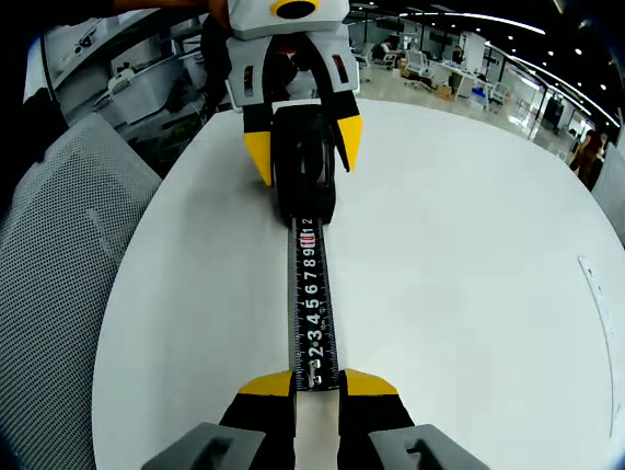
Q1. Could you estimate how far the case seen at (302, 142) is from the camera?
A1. 16.3 centimeters

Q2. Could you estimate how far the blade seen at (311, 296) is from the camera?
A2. 13.4 centimeters

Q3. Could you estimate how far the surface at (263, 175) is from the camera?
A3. 18.7 centimeters

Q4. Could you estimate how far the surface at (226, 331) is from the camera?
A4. 13.5 centimeters

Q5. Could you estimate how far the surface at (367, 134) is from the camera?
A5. 30.1 centimeters

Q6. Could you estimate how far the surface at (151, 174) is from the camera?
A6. 27.9 centimeters

